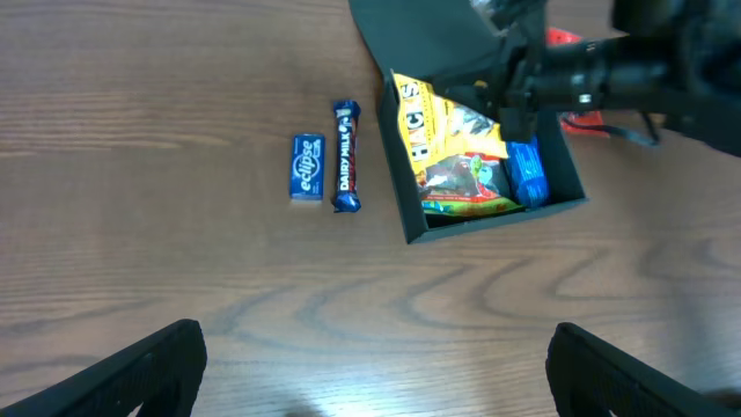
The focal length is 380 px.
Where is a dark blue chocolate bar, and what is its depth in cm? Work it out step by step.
Pixel: (345, 108)
Edges: (346, 101), (347, 211)
Size in pixels = sqrt((347 - 346)**2 + (211 - 101)**2) = 110 px
True size ~ 14.2 cm
Depth = focal length * true size / size in pixels = 380 * 14.2 / 110 = 49.1 cm
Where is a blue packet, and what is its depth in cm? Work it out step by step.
Pixel: (307, 161)
Edges: (306, 200), (308, 134)
Size in pixels = sqrt((308 - 306)**2 + (200 - 134)**2) = 66 px
True size ~ 8.2 cm
Depth = focal length * true size / size in pixels = 380 * 8.2 / 66 = 47.2 cm
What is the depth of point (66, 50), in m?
0.473
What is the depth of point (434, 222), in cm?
44.4
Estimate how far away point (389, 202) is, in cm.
47.7
